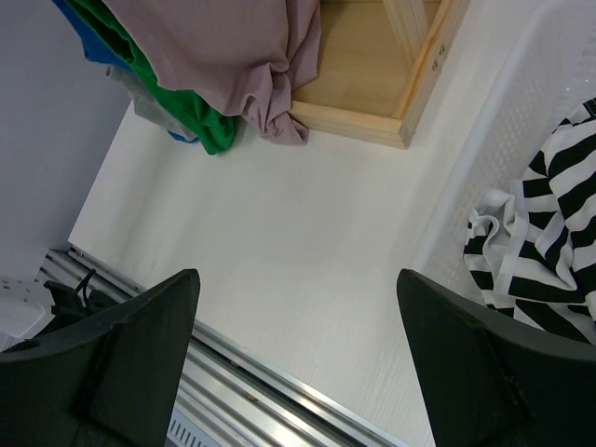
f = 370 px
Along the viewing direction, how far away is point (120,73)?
Around 53.8 cm.

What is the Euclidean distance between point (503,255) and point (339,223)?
They're about 20.5 cm apart.

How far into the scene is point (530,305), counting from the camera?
I'd say 33.4 cm.

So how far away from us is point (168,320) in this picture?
Roughly 11.5 cm.

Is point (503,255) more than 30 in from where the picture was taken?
No

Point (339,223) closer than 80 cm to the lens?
Yes

